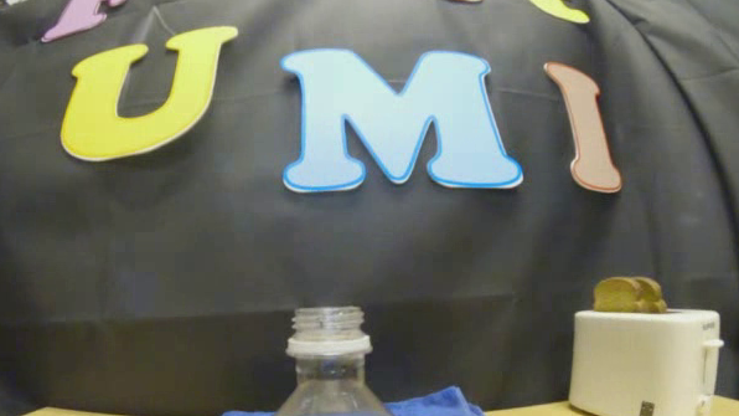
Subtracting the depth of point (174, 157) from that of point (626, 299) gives -11.3 cm.
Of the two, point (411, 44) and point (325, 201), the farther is point (411, 44).
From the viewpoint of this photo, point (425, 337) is 54.1 cm away.
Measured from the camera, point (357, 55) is 67.3 cm away.
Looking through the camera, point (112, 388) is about 46.3 cm away.
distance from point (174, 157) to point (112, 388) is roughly 43.5 cm
